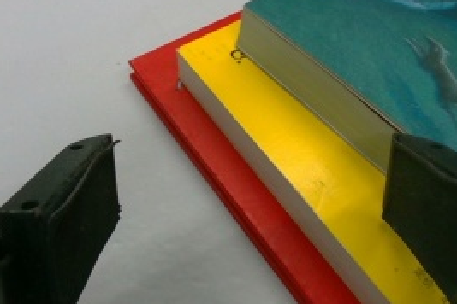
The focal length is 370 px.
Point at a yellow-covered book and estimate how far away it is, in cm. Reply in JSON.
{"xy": [303, 171], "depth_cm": 11.3}
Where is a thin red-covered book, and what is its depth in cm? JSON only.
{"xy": [219, 161], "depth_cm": 13.5}
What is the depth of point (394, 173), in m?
0.084
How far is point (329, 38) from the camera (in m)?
0.119
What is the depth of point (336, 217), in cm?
10.6
